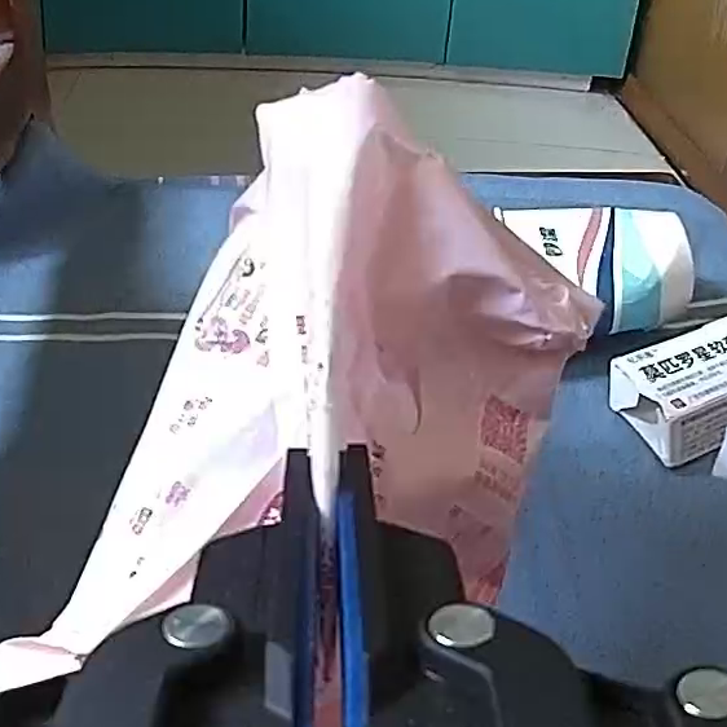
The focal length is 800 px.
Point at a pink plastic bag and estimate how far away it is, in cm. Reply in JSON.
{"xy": [364, 308], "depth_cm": 12.6}
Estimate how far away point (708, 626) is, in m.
0.229
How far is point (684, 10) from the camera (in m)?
1.405
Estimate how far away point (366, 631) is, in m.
0.077
